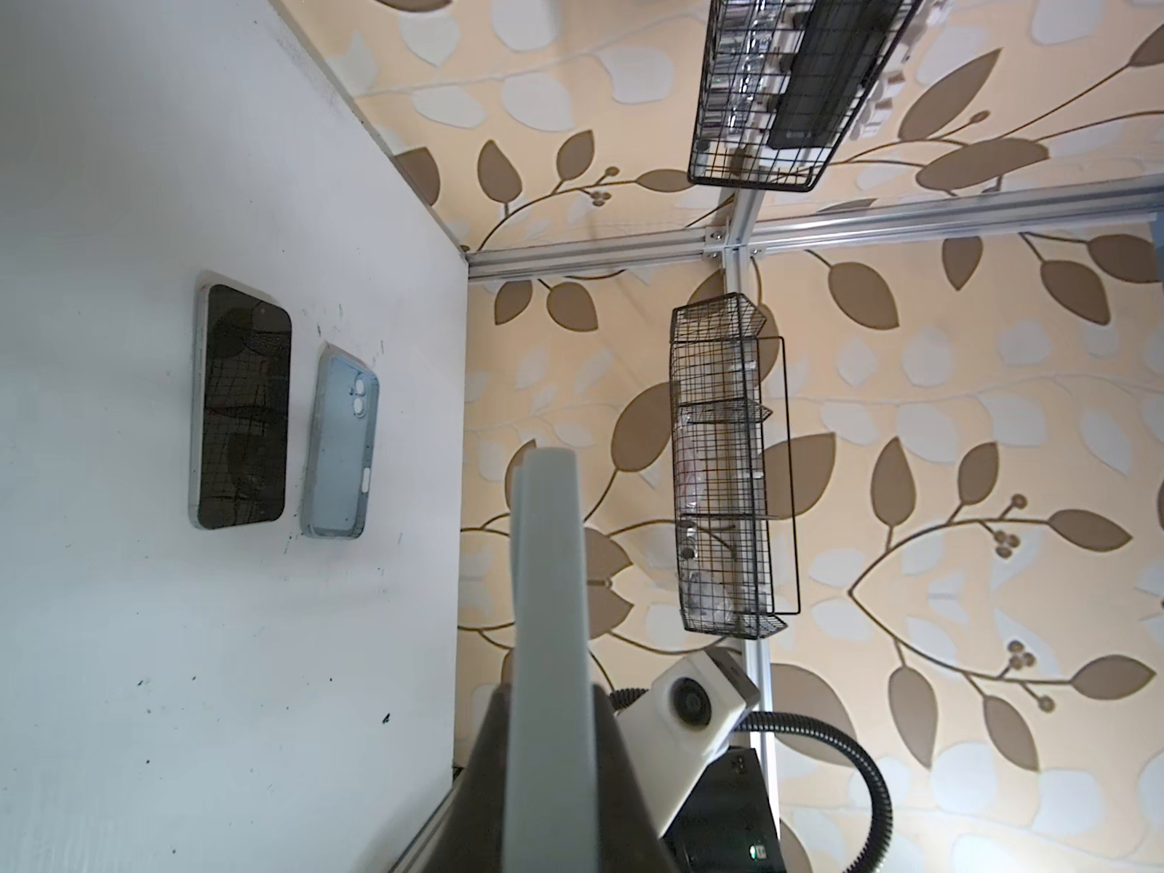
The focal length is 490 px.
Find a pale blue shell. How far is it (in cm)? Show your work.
Position in the image: (341, 446)
Edge pixels: (330, 538), (352, 356)
Apparent size = √((352 − 330)² + (538 − 356)²) = 183 px
Real size ≈ 15.5 cm
Distance from the camera = focal length × real size / apparent size = 490 × 15.5 / 183 = 41.5 cm
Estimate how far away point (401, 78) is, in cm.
48.0
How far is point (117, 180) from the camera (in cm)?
26.1
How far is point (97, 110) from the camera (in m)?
0.253
